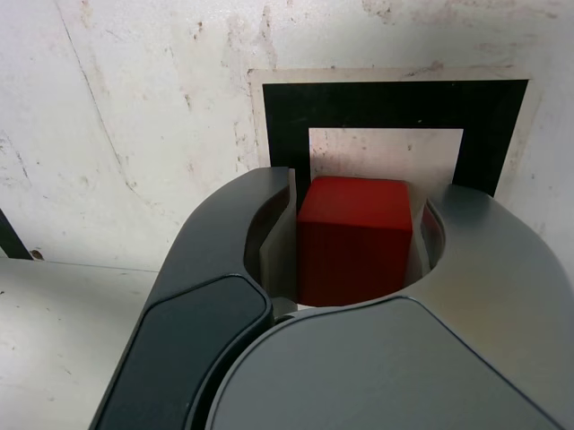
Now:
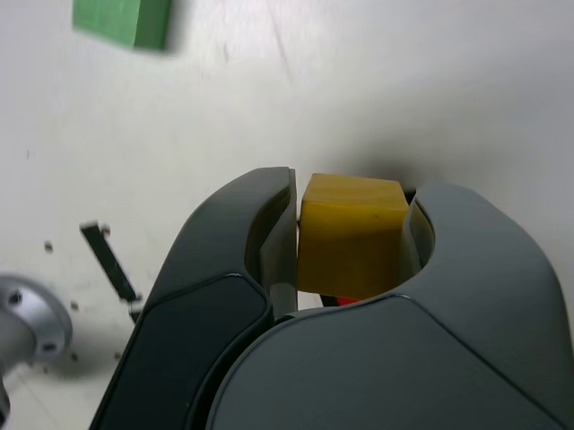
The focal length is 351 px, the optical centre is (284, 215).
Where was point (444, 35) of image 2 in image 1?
out of view
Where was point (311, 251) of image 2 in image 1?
moved
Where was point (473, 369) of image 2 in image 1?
on the gripper
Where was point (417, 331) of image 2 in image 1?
on the gripper
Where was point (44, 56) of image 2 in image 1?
out of view
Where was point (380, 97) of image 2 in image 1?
out of view
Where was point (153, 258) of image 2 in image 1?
out of view
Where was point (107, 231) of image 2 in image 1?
out of view
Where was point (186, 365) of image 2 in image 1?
on the gripper
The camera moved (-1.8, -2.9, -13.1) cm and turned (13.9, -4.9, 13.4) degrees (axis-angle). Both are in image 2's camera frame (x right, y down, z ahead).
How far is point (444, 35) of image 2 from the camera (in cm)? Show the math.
In image 1: out of view, so can't triangulate
Estimated depth ≈ 20.8 cm
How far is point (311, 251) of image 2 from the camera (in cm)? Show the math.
In image 1: it moved, so can't triangulate
Estimated depth ≈ 11.6 cm
